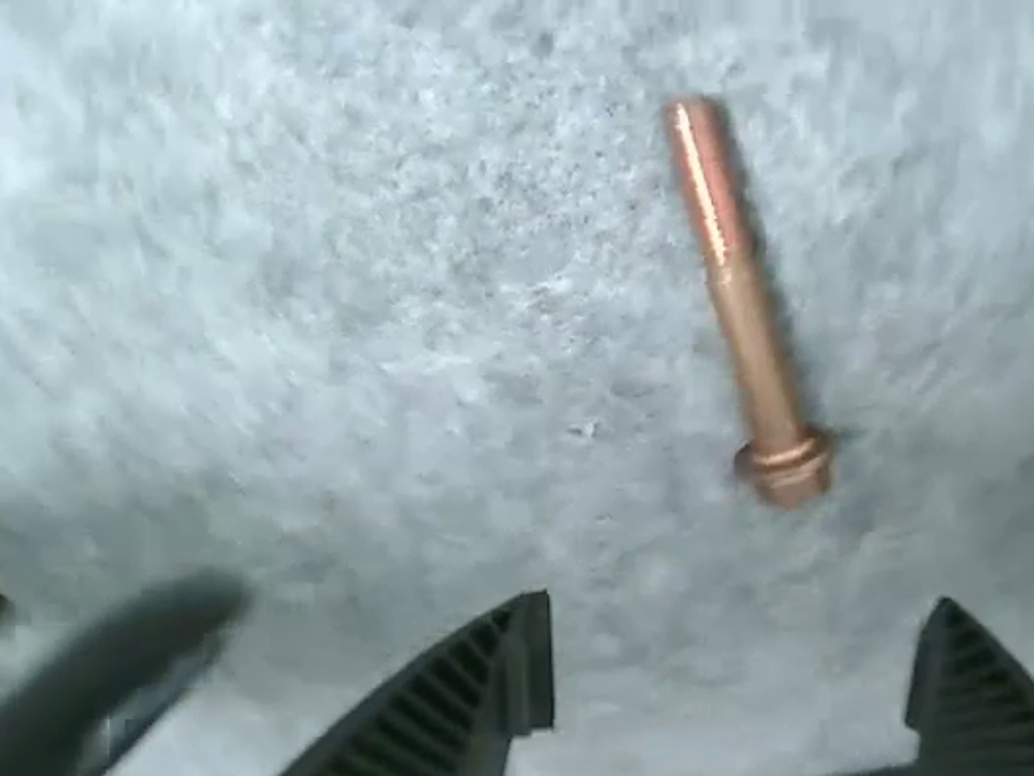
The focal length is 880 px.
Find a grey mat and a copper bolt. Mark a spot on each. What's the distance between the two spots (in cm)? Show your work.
Grey mat: at (278, 233), depth ≈ 16.4 cm
Copper bolt: at (745, 294), depth ≈ 16.0 cm
Gap across the image ≈ 8.7 cm
Depth gap = 16.4 − 16.0 = 0.4 cm
Distance = √(gap across the image² + depth gap²) = √(8.7² + 0.4²) = 8.7 cm
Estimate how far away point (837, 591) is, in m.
0.192
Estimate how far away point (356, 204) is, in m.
0.161
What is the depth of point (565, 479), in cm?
18.4
